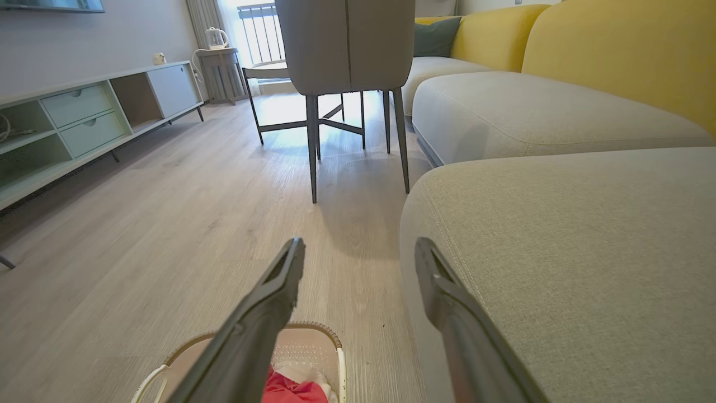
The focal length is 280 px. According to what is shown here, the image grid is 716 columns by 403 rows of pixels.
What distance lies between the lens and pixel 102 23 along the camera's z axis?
6.049 ft

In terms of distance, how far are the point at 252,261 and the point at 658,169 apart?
91.6 centimetres

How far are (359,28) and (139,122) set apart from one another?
6.281 ft

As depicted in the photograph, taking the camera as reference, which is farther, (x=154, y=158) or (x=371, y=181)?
(x=154, y=158)

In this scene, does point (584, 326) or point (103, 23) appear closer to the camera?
point (584, 326)

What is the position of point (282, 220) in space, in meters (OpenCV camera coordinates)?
(-0.276, 0.083, 1.024)

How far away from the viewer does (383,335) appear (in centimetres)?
59.3

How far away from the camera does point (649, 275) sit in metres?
0.228

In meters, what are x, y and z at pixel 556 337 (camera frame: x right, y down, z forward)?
(0.156, 0.109, 0.210)

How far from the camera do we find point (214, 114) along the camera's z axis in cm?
276.0

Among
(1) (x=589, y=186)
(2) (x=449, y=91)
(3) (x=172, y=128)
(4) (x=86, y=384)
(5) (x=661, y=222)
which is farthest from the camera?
(3) (x=172, y=128)

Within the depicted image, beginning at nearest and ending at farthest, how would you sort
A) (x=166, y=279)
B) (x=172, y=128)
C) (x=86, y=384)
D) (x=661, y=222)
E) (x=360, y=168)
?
(x=661, y=222), (x=86, y=384), (x=166, y=279), (x=360, y=168), (x=172, y=128)

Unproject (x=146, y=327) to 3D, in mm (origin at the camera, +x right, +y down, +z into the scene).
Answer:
(-527, 322, 670)

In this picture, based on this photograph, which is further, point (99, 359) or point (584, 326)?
point (99, 359)

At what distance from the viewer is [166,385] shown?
42.0 centimetres

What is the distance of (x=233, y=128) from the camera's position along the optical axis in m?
2.227

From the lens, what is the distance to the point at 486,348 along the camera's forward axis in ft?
0.197

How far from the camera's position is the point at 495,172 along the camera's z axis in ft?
1.419

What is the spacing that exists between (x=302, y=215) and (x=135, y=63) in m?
2.212

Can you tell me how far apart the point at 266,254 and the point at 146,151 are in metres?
1.681

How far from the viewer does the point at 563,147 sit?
59.1cm

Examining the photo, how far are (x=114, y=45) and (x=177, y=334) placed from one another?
237.4cm

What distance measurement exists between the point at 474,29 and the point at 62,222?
2644 millimetres
